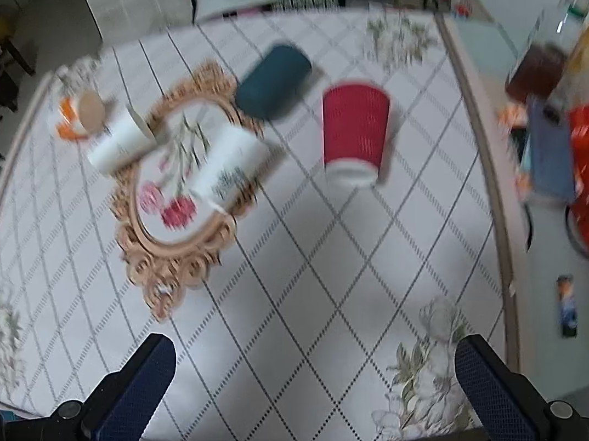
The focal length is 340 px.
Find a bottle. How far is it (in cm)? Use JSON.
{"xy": [538, 66], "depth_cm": 37.1}
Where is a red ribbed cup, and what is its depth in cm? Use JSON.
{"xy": [354, 138], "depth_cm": 34.7}
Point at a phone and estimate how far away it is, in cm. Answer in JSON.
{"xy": [548, 153], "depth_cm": 33.6}
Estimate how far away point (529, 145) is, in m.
0.35
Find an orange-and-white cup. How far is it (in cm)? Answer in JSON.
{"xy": [79, 113], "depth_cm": 39.3}
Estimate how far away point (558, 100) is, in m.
0.45
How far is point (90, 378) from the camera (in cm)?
32.2
